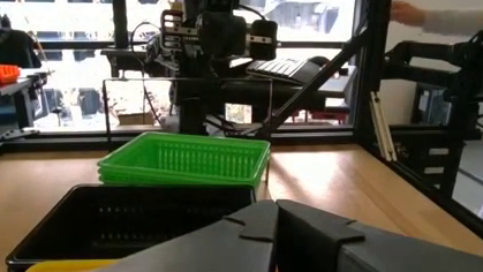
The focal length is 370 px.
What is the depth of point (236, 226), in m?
0.080
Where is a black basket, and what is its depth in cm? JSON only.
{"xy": [107, 221], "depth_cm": 42.9}
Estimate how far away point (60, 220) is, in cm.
38.0
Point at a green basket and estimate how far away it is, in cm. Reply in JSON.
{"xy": [161, 159], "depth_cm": 60.4}
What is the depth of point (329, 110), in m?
0.896
